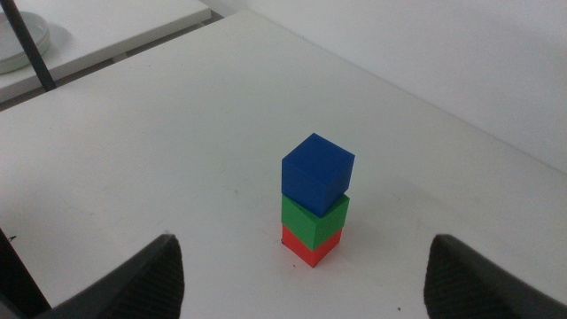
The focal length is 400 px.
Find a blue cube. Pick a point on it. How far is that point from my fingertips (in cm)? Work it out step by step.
Where the fingertips would meet: pixel (306, 265), depth ≈ 11.9 cm
Blue cube: pixel (317, 163), depth ≈ 36.9 cm
Forward = object depth - fingertip depth = 36.9 - 11.9 = 25.0 cm
Right of the fingertips ≈ 2.5 cm
Down from the fingertips ≈ -2.7 cm
Distance = sqrt(forward^2 + right^2 + down^2) = sqrt(25.0^2 + 2.5^2 + (-2.7)^2) = 25.3 cm
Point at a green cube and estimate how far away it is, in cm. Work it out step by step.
Location: (312, 229)
Edge pixels: (282, 222), (344, 222)
Span in the image = 344 - 282 = 62 px
True span ≈ 6.8 cm
Depth = focal length * true span / span in the image = 400 * 6.8 / 62 = 43.9 cm
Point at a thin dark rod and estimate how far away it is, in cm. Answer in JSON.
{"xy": [40, 72], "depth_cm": 67.5}
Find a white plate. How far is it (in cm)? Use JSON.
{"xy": [14, 60], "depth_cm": 72.1}
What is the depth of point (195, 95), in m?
0.666
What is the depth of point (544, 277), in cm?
46.5
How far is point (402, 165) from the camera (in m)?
0.578
